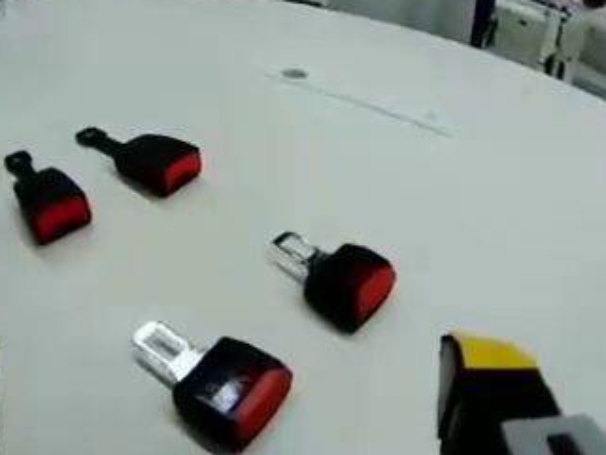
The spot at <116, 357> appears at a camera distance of 20.4 cm.
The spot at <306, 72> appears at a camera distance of 59.7 cm.
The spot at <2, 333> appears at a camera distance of 19.1 cm.
